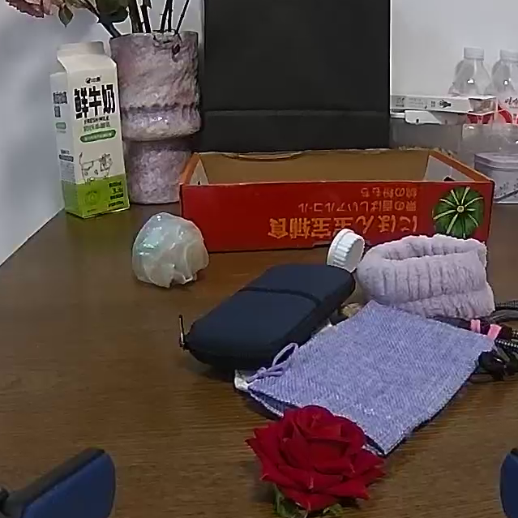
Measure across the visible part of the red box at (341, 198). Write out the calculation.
Real size ≈ 32.1 cm
Endpoints: (182, 202), (491, 196)
Apparent size = √((491 - 182)² + (202 - 196)²) = 309 px
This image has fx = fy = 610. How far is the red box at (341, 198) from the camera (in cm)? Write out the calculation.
Depth = focal length × real size / apparent size = 610 × 32.1 / 309 = 63.4 cm
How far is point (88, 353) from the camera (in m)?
0.41
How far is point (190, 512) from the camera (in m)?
0.26
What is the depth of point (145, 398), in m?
0.36
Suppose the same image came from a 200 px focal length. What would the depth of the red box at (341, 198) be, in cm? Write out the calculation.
Depth = focal length × real size / apparent size = 200 × 32.1 / 309 = 20.8 cm
